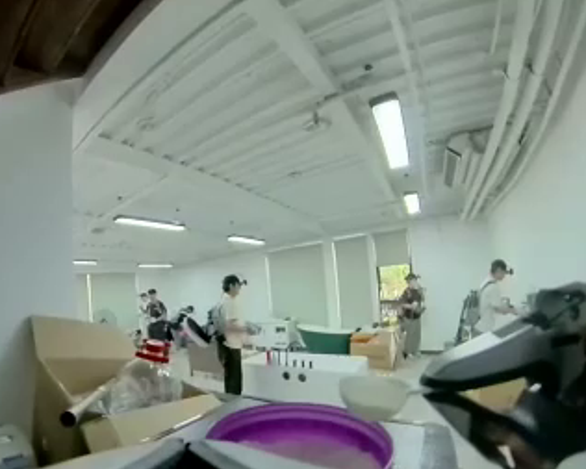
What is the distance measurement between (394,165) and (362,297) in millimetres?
3022

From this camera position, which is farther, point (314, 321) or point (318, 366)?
point (314, 321)

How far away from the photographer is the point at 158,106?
1.900 m

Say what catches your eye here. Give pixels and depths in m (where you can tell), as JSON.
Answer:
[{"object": "tub", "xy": [299, 436], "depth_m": 0.258}, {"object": "scoop", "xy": [373, 393]}]

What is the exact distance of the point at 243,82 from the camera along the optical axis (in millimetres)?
1936

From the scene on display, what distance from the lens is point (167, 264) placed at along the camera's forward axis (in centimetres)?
538.3

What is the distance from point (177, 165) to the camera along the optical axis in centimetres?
278.6

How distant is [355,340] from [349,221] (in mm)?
2128

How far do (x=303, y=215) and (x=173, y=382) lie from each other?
14.898 ft

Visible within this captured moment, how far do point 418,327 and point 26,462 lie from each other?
17.812 ft

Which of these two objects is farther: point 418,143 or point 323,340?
point 323,340

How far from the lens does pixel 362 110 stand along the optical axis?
250.6 centimetres

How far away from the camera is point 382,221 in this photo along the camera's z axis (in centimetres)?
550.3

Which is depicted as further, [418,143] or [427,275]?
[427,275]

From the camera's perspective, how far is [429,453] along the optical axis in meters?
0.401

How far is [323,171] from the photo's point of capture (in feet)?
11.941

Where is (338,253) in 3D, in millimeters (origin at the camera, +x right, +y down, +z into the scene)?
(862, 338, 5572)

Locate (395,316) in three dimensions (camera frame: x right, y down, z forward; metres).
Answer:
(1.880, 1.360, 5.042)
